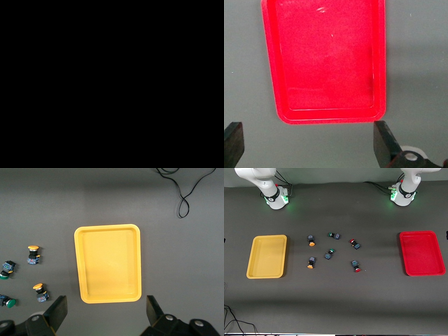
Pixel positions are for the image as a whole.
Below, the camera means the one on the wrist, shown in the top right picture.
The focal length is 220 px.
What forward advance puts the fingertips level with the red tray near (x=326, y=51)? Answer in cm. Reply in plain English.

36.8 centimetres or so.

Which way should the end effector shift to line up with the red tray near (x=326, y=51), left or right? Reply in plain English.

Right, I think.

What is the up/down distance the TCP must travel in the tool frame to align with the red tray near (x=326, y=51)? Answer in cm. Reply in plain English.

Nudge it 3.0 centimetres up.

